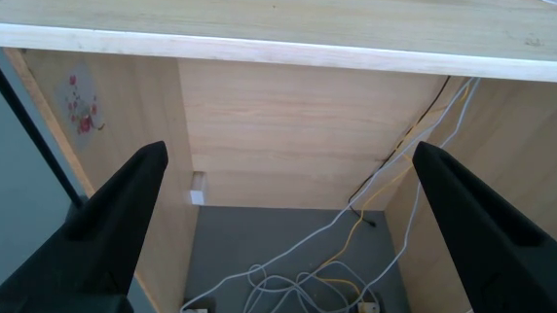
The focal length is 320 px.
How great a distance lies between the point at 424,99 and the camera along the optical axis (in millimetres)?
925

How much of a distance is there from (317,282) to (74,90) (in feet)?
3.22

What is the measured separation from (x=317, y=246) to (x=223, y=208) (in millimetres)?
381

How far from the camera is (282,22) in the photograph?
26.3 cm

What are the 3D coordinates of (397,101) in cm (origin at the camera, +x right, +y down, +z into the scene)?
(33.2, -15.2, 92.7)

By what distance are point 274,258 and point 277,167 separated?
1.058 ft

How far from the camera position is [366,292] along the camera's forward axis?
110.5 cm

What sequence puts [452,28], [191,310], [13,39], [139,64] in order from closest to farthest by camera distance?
1. [13,39]
2. [452,28]
3. [139,64]
4. [191,310]

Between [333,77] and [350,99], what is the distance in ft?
0.29

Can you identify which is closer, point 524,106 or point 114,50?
point 114,50

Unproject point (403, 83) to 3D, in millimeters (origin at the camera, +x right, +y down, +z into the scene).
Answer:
(331, -194, 885)

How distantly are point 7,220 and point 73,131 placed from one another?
45.20 inches

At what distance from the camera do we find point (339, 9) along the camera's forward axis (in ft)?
0.98

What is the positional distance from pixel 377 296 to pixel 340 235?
0.780ft

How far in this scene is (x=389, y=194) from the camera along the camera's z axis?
1.23 meters

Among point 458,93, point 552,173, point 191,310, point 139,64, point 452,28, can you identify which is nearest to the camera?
point 452,28

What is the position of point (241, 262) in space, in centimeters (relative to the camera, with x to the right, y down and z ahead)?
(-12.9, 37.0, 112.5)

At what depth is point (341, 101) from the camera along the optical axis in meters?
0.92

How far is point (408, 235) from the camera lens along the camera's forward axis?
1130mm

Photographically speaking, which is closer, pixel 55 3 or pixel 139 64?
pixel 55 3

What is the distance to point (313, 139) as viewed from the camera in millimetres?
1020

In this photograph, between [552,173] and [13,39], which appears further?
[552,173]

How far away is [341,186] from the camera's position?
119.3 centimetres
